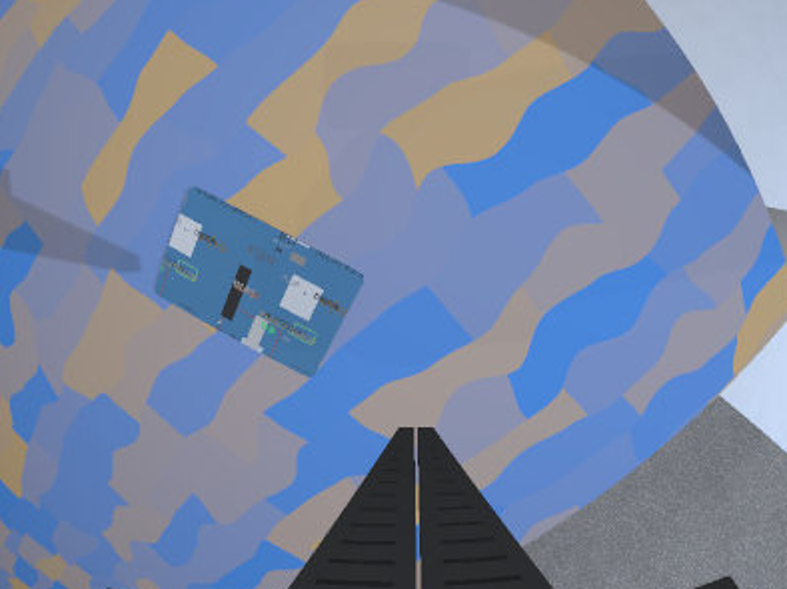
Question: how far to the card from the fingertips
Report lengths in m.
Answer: Around 0.099 meters.

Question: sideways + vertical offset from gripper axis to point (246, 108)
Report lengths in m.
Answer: Left by 0.068 meters, up by 0.102 meters.

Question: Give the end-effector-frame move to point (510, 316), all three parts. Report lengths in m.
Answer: Right by 0.041 meters, up by 0.013 meters, forward by 0.070 meters.

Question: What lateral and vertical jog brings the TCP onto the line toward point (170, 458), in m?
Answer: Left by 0.137 meters, down by 0.071 meters.

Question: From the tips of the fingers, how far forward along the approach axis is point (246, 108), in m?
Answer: Around 0.066 meters.

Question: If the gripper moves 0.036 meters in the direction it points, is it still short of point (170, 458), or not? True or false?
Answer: True.

